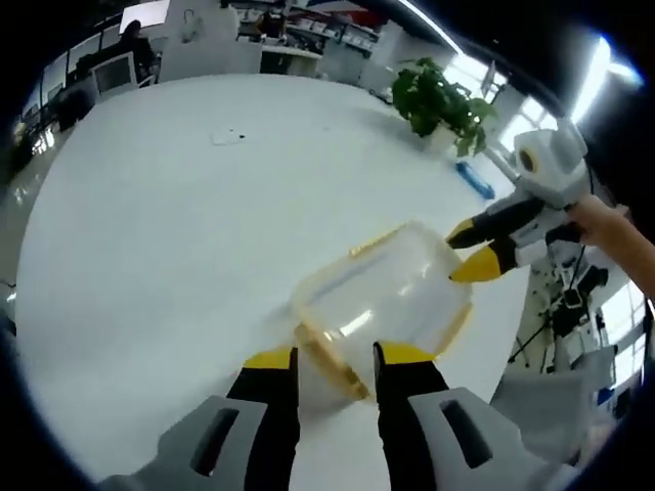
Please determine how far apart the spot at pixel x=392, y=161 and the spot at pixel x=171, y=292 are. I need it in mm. 488 mm
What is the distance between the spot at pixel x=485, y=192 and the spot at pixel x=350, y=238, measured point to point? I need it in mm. 632 mm
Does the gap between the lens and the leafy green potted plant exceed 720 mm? No
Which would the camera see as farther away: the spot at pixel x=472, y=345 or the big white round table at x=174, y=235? The spot at pixel x=472, y=345
